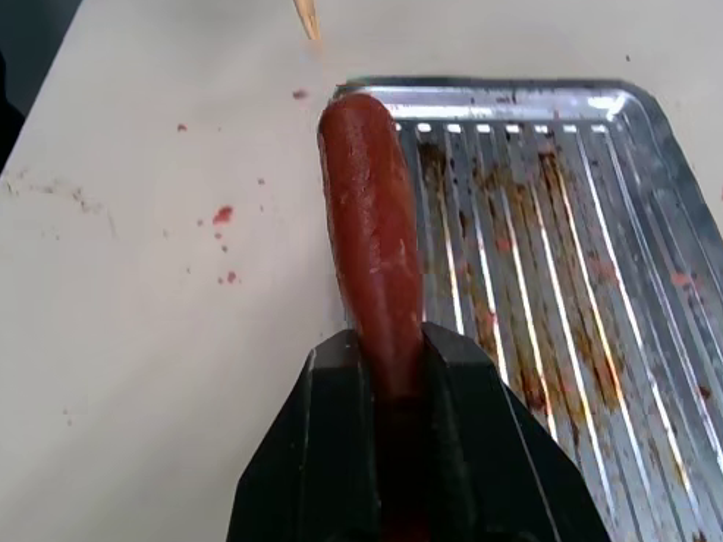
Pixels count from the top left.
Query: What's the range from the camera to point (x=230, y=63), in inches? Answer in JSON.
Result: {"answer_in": 10.8}
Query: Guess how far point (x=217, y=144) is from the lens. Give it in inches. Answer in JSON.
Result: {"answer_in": 9.8}
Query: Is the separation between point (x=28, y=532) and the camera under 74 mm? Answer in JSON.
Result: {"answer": false}
